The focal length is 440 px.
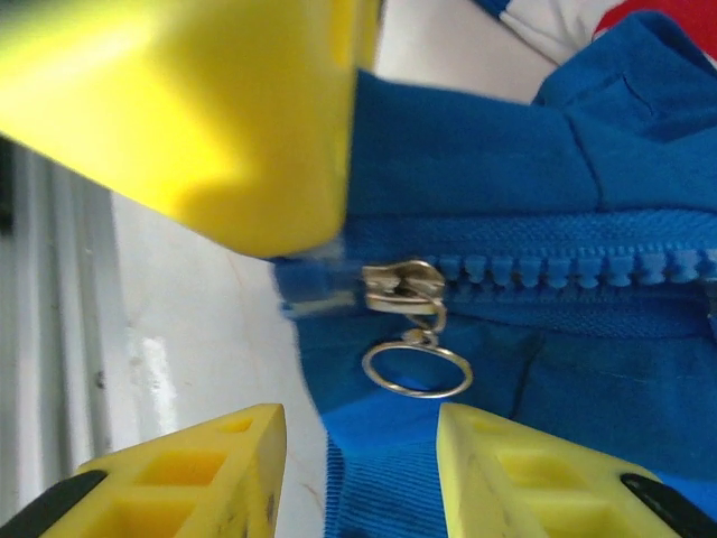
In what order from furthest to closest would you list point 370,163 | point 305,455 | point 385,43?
point 385,43, point 305,455, point 370,163

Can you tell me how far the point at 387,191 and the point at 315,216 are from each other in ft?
0.06

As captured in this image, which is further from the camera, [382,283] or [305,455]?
[305,455]

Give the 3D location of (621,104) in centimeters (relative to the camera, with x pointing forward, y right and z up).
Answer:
(17.7, 10.7, 6.7)

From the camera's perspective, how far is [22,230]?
0.756ft

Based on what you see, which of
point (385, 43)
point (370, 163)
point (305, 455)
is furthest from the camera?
point (385, 43)

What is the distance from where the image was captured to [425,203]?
6.7 cm

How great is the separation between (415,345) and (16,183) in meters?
0.27

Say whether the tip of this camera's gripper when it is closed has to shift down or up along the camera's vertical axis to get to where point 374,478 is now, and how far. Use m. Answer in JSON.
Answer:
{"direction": "down", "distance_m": 0.027}

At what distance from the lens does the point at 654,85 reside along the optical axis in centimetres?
17.4

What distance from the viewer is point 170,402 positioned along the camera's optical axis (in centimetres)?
19.3

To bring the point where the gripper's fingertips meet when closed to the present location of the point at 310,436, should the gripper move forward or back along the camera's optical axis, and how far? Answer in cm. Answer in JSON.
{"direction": "forward", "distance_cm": 9.2}

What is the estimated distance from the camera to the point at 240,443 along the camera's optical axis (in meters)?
0.07

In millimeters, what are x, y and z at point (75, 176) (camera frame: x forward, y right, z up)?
(245, -158, 52)

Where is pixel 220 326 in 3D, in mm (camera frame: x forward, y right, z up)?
(207, -64, -27)

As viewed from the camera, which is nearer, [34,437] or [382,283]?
[382,283]

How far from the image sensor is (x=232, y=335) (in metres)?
0.20

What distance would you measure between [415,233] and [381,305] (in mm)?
13

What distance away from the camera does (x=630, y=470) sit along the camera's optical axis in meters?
0.07

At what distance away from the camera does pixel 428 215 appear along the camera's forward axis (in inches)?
2.64

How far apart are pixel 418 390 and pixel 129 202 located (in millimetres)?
208

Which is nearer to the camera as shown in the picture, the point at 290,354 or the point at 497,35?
the point at 290,354

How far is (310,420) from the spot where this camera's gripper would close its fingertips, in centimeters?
10.2

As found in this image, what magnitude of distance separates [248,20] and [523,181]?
49 millimetres

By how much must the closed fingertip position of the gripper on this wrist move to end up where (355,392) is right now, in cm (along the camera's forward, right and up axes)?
(0.0, -0.1, 0.7)

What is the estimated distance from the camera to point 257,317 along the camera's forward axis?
208 mm

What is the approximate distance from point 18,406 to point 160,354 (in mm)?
64
